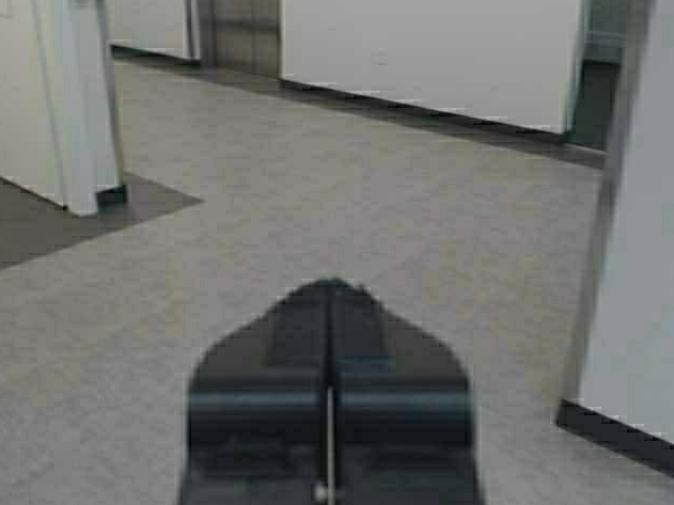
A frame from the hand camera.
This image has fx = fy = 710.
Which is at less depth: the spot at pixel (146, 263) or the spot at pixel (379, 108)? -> The spot at pixel (146, 263)
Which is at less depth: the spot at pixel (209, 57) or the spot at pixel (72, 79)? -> The spot at pixel (72, 79)
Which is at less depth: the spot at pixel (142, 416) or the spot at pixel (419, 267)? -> The spot at pixel (142, 416)
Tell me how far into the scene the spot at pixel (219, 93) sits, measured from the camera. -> About 17.7 ft
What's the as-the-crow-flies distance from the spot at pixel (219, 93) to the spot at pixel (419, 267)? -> About 10.6 ft
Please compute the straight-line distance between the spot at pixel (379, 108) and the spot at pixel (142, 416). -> About 12.2 ft
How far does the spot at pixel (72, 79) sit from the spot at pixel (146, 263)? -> About 2.8 ft
